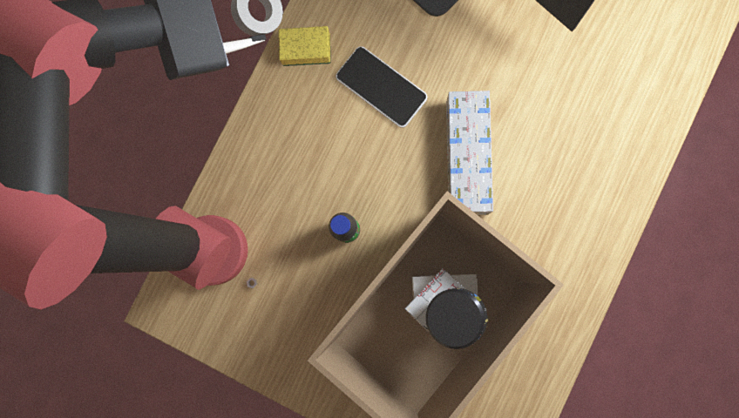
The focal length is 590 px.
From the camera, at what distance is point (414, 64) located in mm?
1057

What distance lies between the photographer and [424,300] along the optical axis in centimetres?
88.7

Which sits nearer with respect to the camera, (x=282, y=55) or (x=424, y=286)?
(x=424, y=286)

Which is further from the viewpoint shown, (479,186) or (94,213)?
(479,186)

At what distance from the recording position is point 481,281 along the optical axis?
100.6cm

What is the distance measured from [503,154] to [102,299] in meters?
1.36

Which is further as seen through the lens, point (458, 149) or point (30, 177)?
point (458, 149)

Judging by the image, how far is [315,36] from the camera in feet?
3.40

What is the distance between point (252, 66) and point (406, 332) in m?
1.17

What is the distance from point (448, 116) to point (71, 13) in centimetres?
60.2

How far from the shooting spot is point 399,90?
1045mm

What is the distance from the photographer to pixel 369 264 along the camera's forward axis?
3.358 feet

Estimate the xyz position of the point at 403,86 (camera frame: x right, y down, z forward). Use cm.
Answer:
(6.0, -21.8, 104.6)

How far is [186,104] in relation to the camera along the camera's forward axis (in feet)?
6.10

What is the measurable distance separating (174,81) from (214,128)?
0.20m

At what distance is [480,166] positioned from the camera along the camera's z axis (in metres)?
0.97

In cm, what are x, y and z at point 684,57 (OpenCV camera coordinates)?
(55.3, -26.5, 102.9)
